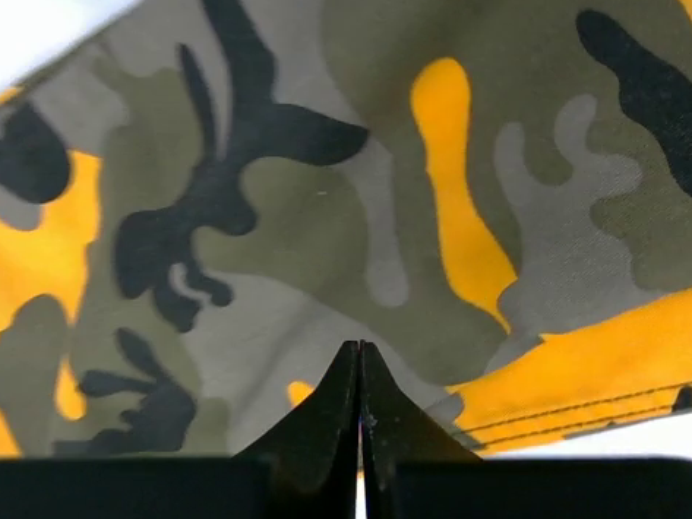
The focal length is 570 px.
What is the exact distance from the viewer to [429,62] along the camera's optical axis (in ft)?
0.553

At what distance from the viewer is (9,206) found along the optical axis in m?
0.251

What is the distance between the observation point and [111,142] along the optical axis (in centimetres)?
22.2

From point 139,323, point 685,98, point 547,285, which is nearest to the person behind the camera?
point 685,98

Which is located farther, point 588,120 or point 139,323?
point 139,323

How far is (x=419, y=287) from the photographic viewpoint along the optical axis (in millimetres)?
186

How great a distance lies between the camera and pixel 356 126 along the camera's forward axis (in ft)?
0.597

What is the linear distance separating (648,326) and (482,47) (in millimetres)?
94

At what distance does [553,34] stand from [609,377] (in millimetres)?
102

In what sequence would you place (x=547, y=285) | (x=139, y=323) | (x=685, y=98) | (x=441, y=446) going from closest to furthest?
(x=441, y=446)
(x=685, y=98)
(x=547, y=285)
(x=139, y=323)

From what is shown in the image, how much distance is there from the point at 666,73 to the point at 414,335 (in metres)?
0.105

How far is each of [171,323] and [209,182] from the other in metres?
0.062

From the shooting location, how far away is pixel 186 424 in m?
0.242

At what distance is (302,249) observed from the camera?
200mm

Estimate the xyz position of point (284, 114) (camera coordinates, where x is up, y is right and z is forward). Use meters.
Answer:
(0.048, -0.020, 0.191)

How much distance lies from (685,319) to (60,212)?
0.233m

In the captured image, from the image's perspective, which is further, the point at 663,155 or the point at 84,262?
the point at 84,262

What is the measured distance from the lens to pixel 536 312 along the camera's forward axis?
0.174 m

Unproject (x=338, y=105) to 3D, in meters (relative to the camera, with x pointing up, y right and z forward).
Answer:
(0.049, -0.002, 0.183)

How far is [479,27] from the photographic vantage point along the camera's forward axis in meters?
0.161

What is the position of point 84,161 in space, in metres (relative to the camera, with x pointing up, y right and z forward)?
(0.038, -0.103, 0.229)

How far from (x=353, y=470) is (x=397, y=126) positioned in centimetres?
12.4

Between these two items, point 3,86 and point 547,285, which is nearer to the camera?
point 547,285
